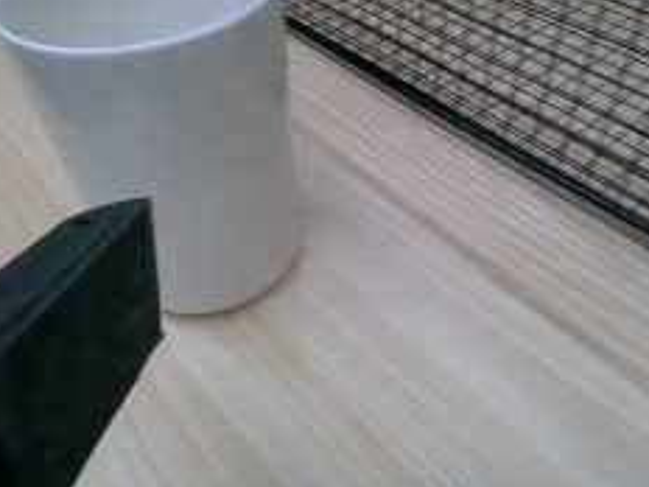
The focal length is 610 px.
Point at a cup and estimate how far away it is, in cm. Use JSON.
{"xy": [152, 110], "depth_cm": 14.1}
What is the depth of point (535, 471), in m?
0.163
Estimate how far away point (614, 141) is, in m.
0.263
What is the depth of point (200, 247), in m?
0.175
